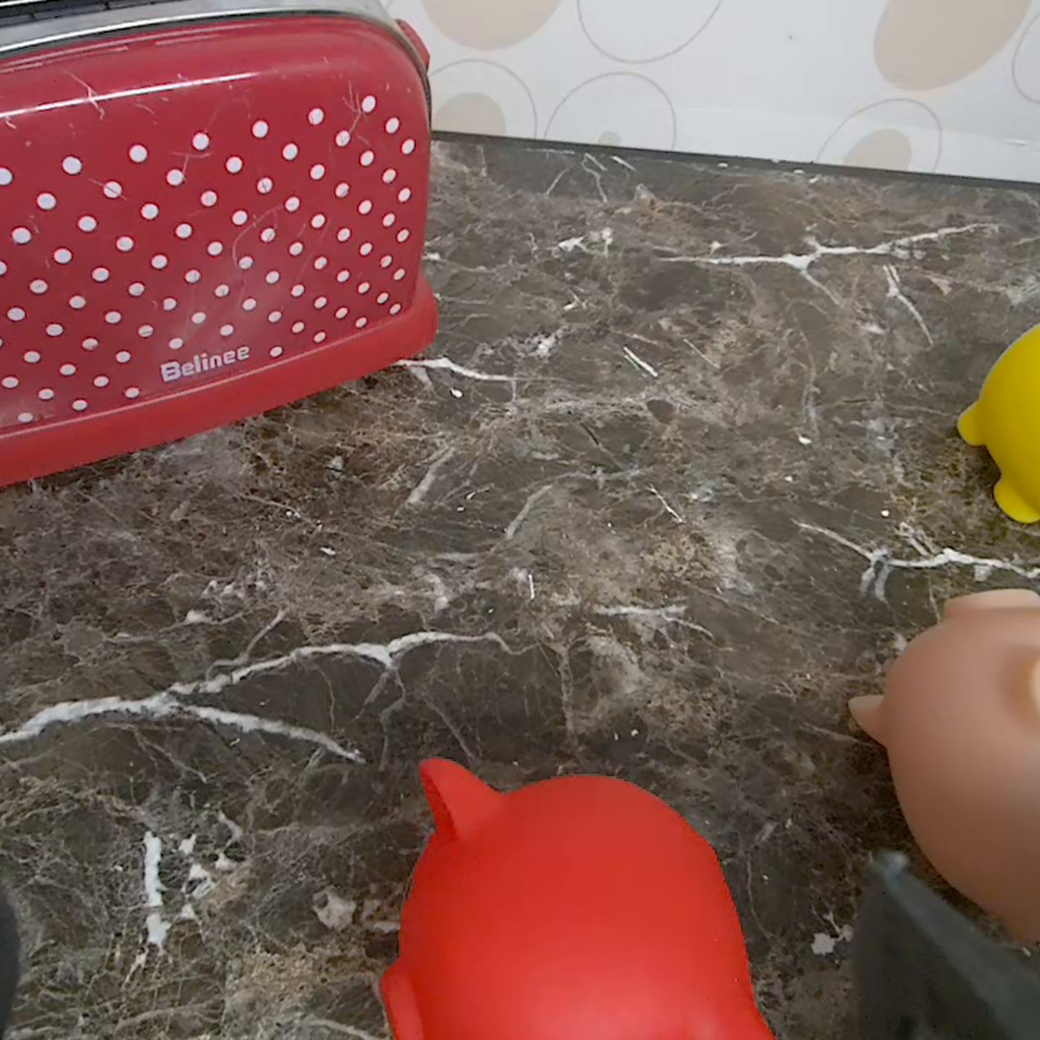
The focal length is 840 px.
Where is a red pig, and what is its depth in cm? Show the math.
Position in the image: (568, 950)
Edges: (386, 1012), (732, 897)
Size in the image = sqrt((732 - 386)**2 + (1012 - 897)**2) = 365 px
Actual size ~ 11.5 cm
Distance = focal length * actual size / size in the image = 840 * 11.5 / 365 = 26.5 cm
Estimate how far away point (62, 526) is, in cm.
41.1
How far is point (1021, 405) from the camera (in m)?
0.460
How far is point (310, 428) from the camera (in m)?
0.460
